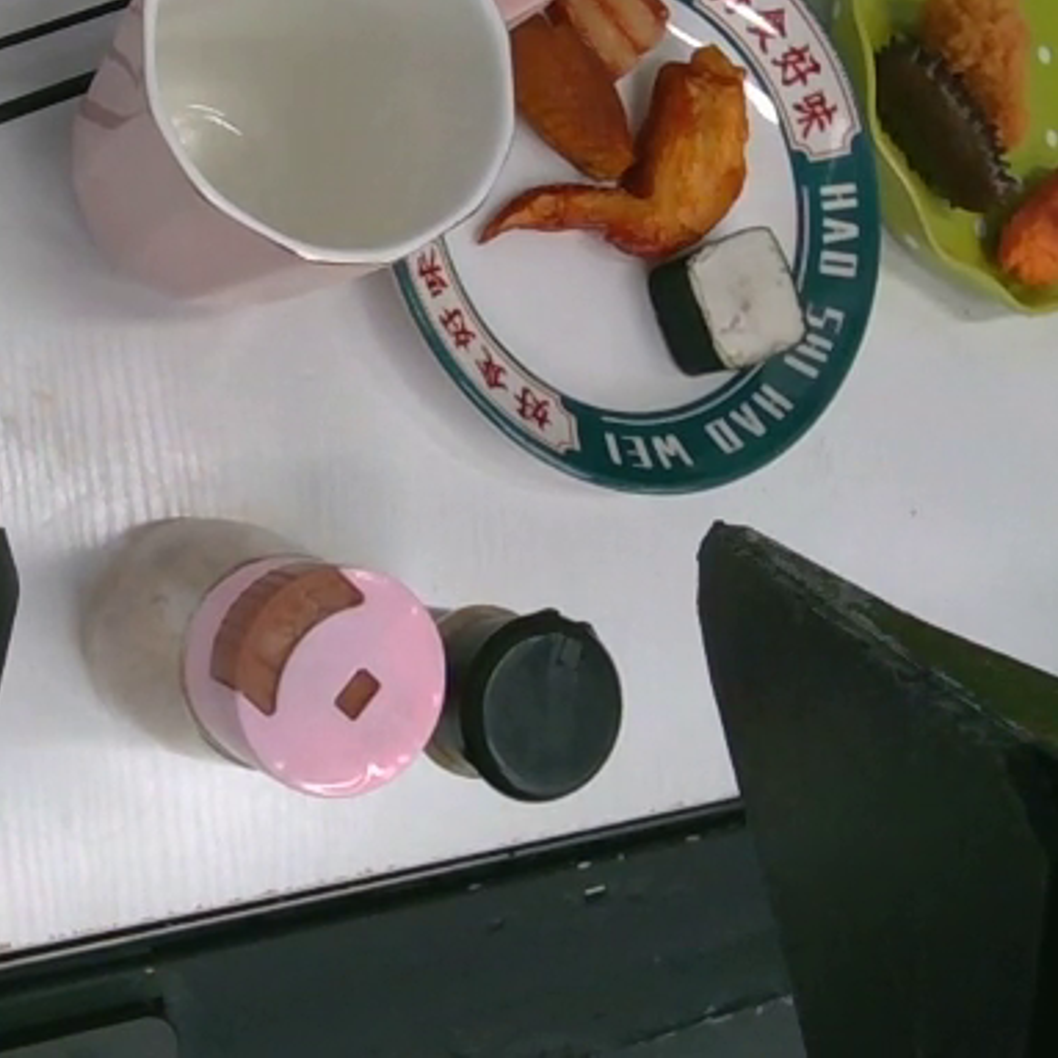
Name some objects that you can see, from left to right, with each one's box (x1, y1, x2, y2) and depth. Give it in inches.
pink lid jar: [86, 519, 445, 798], 9.5 in
black lid jar: [428, 608, 622, 801], 10.3 in
fried chicken piece: [478, 47, 749, 260], 15.3 in
fried chicken piece: [511, 17, 638, 182], 14.9 in
sushi roll: [649, 227, 807, 376], 15.2 in

